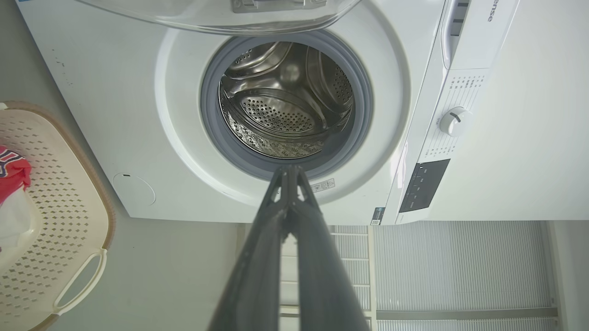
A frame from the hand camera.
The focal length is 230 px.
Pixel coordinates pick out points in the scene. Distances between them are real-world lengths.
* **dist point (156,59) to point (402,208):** 63.6 cm
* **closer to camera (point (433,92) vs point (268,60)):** point (433,92)
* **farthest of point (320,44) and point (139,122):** point (139,122)
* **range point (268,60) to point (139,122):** 45.2 cm
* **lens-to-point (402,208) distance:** 57.7 cm
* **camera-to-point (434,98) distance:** 42.0 cm
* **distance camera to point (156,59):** 39.3 cm
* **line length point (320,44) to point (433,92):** 22.9 cm
